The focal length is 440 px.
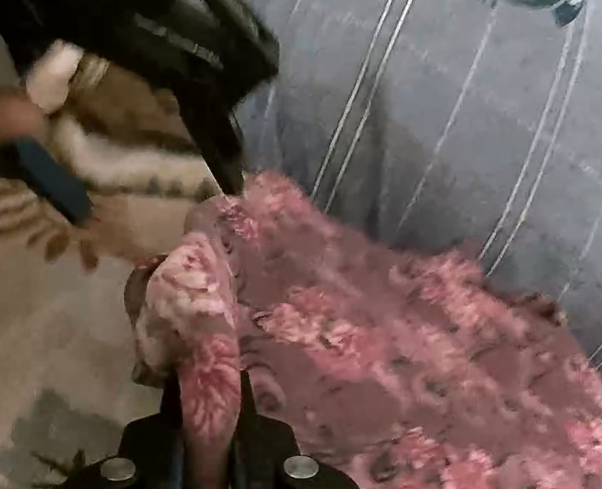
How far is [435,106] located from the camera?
31.5cm

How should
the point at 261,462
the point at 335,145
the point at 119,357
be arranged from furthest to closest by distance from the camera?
1. the point at 335,145
2. the point at 119,357
3. the point at 261,462

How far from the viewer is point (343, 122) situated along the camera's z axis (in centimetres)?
32.3

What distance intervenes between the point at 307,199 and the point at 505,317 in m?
0.171

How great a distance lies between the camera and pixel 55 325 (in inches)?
6.31

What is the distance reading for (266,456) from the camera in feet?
0.275

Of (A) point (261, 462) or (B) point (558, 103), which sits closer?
(A) point (261, 462)

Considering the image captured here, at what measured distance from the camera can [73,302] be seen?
0.582 ft

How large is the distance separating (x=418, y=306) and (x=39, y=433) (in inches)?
9.21

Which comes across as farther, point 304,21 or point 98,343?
point 304,21

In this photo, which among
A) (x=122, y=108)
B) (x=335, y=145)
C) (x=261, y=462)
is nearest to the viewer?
(x=261, y=462)

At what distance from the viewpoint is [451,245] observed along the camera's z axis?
325mm

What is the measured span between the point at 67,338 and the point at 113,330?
2.2 cm

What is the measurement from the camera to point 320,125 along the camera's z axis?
32.6 cm

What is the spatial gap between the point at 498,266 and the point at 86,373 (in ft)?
0.961

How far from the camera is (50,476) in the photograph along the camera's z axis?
10.8 centimetres

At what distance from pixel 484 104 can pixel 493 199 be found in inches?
2.82

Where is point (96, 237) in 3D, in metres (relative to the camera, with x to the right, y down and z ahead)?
(-0.111, -0.005, 0.225)

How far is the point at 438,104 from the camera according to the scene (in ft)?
1.032

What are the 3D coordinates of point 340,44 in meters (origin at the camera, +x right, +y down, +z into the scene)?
(0.036, -0.151, 0.316)

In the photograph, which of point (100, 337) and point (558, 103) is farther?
point (558, 103)

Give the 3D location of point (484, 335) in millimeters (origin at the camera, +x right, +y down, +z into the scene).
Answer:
(127, 59, 281)

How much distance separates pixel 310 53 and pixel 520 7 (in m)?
0.189
